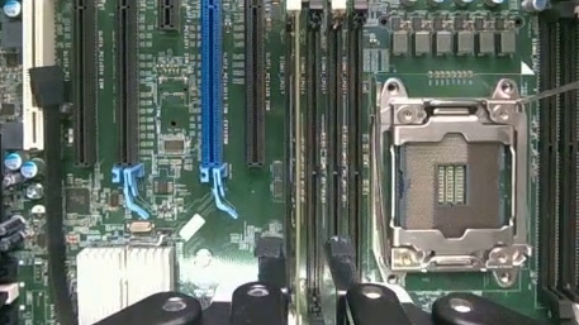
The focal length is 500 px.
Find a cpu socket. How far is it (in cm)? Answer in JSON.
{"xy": [450, 156], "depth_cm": 24.2}
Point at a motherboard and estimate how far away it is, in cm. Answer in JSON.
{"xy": [298, 67], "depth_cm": 24.0}
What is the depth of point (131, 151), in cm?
23.8
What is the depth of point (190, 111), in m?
0.244
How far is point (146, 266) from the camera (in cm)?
23.5
